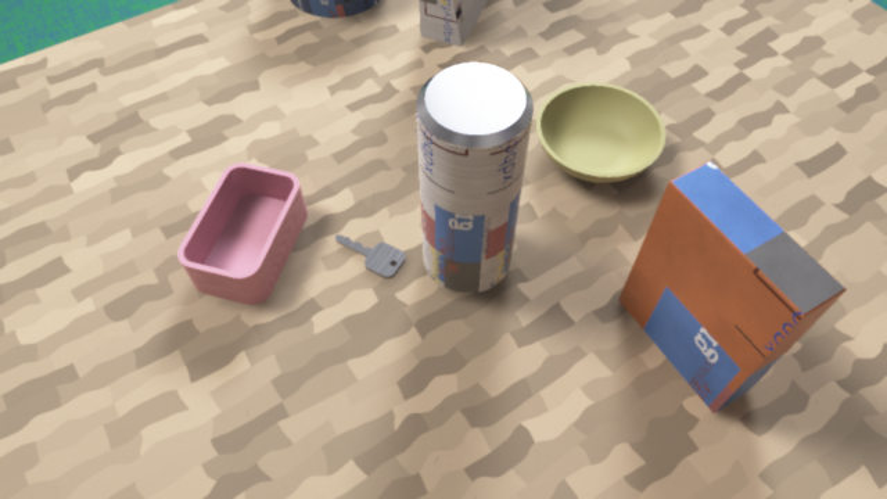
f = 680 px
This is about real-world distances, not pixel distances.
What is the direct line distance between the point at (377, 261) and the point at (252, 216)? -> ~8.7 centimetres
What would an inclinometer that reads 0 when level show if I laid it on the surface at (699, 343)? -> ~90°
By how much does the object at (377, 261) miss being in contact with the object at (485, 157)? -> ~1.1 centimetres
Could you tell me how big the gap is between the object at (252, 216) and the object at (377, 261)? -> ~2.3 centimetres
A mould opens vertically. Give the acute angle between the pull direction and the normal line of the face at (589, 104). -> ~53°
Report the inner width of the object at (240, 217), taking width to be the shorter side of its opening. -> ~4.3 centimetres
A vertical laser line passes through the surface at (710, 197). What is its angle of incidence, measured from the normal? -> ~0°
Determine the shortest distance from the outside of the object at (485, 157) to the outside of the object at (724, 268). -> ~6.6 centimetres
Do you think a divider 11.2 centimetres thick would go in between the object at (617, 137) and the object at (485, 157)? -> nope
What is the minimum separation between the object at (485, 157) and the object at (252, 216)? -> ~7.9 centimetres
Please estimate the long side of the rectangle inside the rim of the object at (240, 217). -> ~7.2 centimetres
